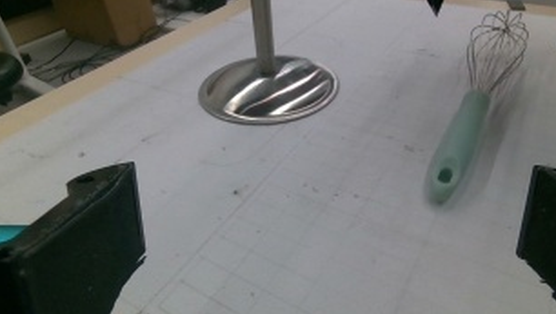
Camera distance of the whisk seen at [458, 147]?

0.286 m

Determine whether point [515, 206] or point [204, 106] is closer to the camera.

Point [515, 206]

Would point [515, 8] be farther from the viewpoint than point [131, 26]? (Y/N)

N

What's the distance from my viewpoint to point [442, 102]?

0.378 m

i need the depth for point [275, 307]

0.222 m

